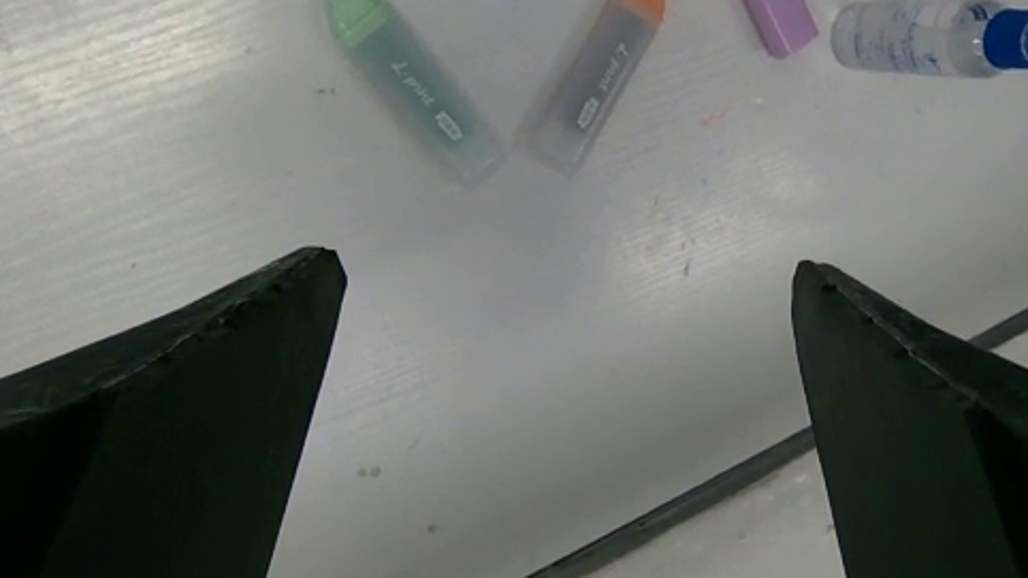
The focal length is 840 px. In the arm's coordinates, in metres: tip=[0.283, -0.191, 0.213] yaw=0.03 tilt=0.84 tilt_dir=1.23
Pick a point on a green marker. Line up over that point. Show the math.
Green marker: pixel (408, 77)
Where the gripper would land: (396, 165)
Offset right in the image: about 0.003 m
Offset up in the image: about 0.035 m
Image right, in the arm's axes = (cos(yaw), sin(yaw)) = (cos(0.03), sin(0.03)) = (1.000, 0.030)
Image up, in the arm's axes = (-sin(yaw), cos(yaw)) = (-0.030, 1.000)
Move = offset right * image right + offset up * image up = 0.003 * (1.000, 0.030) + 0.035 * (-0.030, 1.000) = (0.002, 0.035) m
New position = tip + move = (0.283, -0.191) + (0.002, 0.035) = (0.285, -0.156) m
Distance to move = sqrt(0.002^2 + 0.035^2) = 0.035 m
Lined up before the move (within 0.02 m)? 0.035 >= 0.02, so no
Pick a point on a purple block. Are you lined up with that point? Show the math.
Purple block: pixel (777, 5)
Where the gripper would land: (396, 165)
Offset right in the image: about 0.161 m
Offset up in the image: about 0.067 m
Image right, in the arm's axes = (cos(yaw), sin(yaw)) = (cos(0.03), sin(0.03)) = (1.000, 0.030)
Image up, in the arm's axes = (-sin(yaw), cos(yaw)) = (-0.030, 1.000)
Move = offset right * image right + offset up * image up = 0.161 * (1.000, 0.030) + 0.067 * (-0.030, 1.000) = (0.159, 0.072) m
New position = tip + move = (0.283, -0.191) + (0.159, 0.072) = (0.442, -0.119) m
Distance to move = sqrt(0.159^2 + 0.072^2) = 0.175 m
Lined up (within 0.02 m)? 0.175 >= 0.02, so no
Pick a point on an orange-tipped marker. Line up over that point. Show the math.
Orange-tipped marker: pixel (598, 62)
Where the gripper would land: (396, 165)
Offset right in the image: about 0.081 m
Offset up in the image: about 0.042 m
Image right, in the arm's axes = (cos(yaw), sin(yaw)) = (cos(0.03), sin(0.03)) = (1.000, 0.030)
Image up, in the arm's axes = (-sin(yaw), cos(yaw)) = (-0.030, 1.000)
Move = offset right * image right + offset up * image up = 0.081 * (1.000, 0.030) + 0.042 * (-0.030, 1.000) = (0.080, 0.044) m
New position = tip + move = (0.283, -0.191) + (0.080, 0.044) = (0.363, -0.147) m
Distance to move = sqrt(0.080^2 + 0.044^2) = 0.091 m
Lined up before the move (within 0.02 m)? 0.091 >= 0.02, so no
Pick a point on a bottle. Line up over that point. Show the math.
Bottle: pixel (969, 37)
Where the gripper would land: (396, 165)
Offset right in the image: about 0.204 m
Offset up in the image: about 0.052 m
Image right, in the arm's axes = (cos(yaw), sin(yaw)) = (cos(0.03), sin(0.03)) = (1.000, 0.030)
Image up, in the arm's axes = (-sin(yaw), cos(yaw)) = (-0.030, 1.000)
Move = offset right * image right + offset up * image up = 0.204 * (1.000, 0.030) + 0.052 * (-0.030, 1.000) = (0.202, 0.058) m
New position = tip + move = (0.283, -0.191) + (0.202, 0.058) = (0.485, -0.133) m
Distance to move = sqrt(0.202^2 + 0.058^2) = 0.210 m
Lined up before the move (within 0.02 m)? 0.210 >= 0.02, so no
